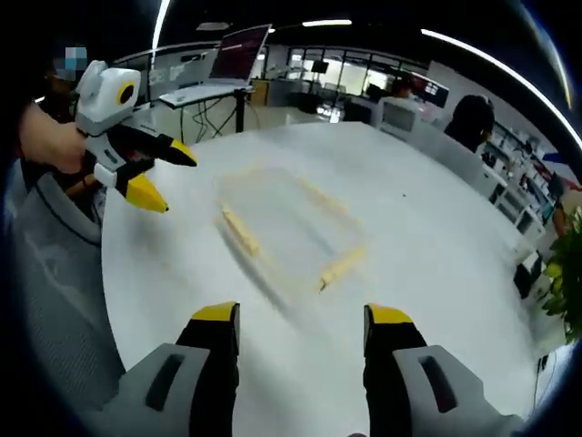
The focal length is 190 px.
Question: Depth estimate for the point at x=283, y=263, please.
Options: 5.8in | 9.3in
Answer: 9.3in

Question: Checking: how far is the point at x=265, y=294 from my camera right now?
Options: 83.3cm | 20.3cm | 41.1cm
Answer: 20.3cm

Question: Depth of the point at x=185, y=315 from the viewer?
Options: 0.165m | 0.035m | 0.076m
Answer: 0.165m

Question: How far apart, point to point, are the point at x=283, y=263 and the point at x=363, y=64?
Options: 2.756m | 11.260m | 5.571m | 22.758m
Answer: 5.571m

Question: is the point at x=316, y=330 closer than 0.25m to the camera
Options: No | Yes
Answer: Yes

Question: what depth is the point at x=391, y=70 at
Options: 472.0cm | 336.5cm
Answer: 336.5cm

